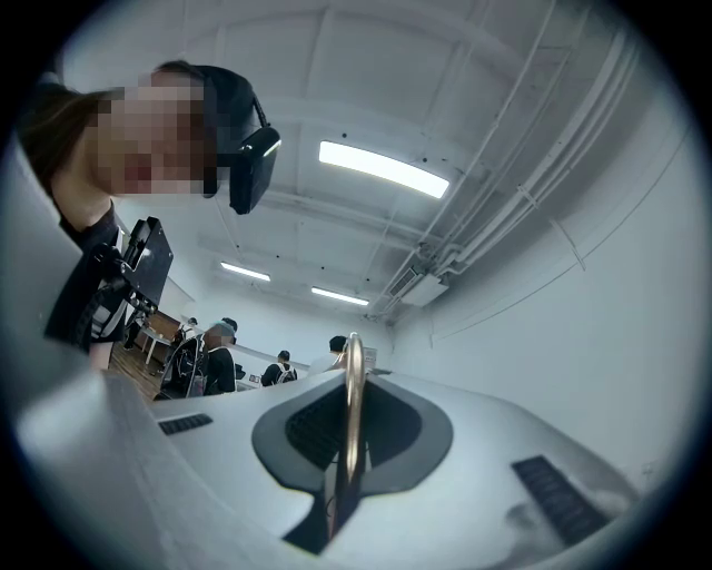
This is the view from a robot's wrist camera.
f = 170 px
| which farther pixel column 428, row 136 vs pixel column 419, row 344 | pixel column 419, row 344 |
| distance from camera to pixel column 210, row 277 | 3.96 meters |
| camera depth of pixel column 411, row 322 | 3.77 meters |
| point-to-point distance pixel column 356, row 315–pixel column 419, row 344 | 1.93 meters |
